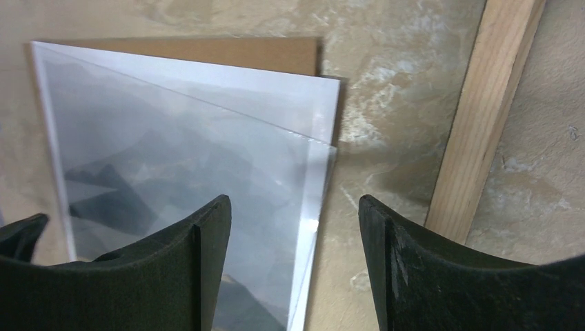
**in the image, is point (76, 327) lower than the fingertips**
yes

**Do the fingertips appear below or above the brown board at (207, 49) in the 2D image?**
below

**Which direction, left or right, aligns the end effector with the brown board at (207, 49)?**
left

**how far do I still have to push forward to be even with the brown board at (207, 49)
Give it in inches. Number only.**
3.7

